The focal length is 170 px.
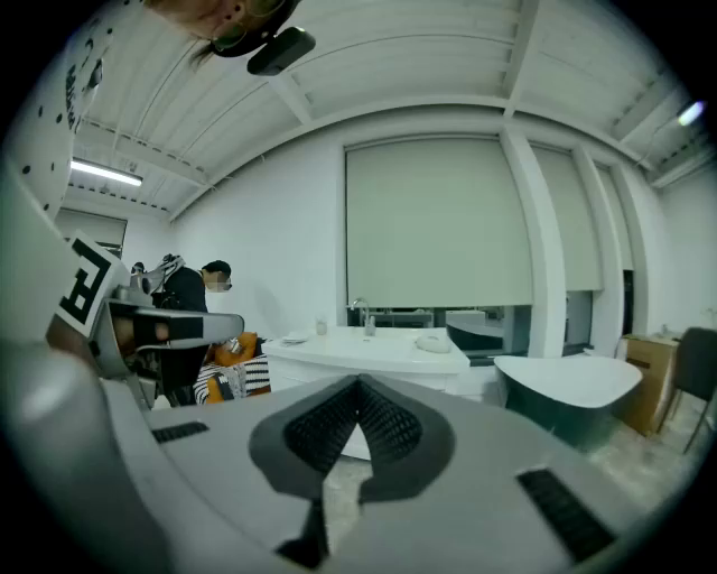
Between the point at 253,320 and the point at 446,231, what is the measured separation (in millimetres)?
1210

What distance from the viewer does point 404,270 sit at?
2.635 feet

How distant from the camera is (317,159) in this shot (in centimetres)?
88.3

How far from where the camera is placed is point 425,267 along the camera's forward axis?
2.522 feet

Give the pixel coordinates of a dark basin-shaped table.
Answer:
(560, 388)

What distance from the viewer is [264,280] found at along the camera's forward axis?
921mm

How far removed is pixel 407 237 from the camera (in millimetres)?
783

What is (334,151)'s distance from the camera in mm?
844

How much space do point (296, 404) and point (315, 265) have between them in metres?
0.93

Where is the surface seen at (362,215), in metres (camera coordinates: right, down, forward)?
(0.014, -0.364, 0.846)

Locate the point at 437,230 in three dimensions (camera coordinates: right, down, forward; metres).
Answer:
(0.365, -0.257, 0.731)

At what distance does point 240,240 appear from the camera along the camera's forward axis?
96.7cm

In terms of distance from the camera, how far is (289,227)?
0.95 m

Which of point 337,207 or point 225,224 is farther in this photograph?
point 225,224

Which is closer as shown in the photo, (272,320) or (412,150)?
(412,150)

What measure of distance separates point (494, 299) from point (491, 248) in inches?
9.52

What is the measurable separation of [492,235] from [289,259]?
1.08 meters

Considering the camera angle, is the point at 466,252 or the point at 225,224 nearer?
the point at 466,252
